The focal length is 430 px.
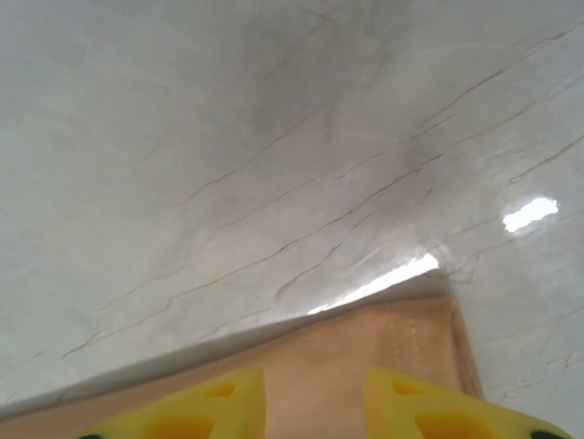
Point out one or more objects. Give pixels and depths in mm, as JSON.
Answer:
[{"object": "shirt", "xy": [418, 341], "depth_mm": 128}]

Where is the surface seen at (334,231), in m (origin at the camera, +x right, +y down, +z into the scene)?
(0.012, 0.003, 0.120)

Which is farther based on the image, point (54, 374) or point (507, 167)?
point (54, 374)

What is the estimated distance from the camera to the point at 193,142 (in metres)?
0.114

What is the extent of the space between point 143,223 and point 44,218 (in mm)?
30

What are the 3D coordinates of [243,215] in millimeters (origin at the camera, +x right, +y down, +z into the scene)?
(-14, -1, 121)

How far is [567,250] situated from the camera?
0.114m

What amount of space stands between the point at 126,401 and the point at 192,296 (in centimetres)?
5.5

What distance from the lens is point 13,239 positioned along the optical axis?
0.133m

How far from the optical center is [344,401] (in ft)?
0.471

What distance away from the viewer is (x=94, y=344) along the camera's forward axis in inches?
5.81

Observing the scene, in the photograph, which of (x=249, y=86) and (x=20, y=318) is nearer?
(x=249, y=86)

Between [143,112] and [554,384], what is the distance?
15.0 centimetres

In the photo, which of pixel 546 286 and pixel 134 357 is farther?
pixel 134 357

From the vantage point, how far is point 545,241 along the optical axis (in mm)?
114

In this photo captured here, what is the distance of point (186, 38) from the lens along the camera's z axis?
10.3 cm

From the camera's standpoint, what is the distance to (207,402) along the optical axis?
74mm

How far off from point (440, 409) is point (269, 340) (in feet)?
0.256
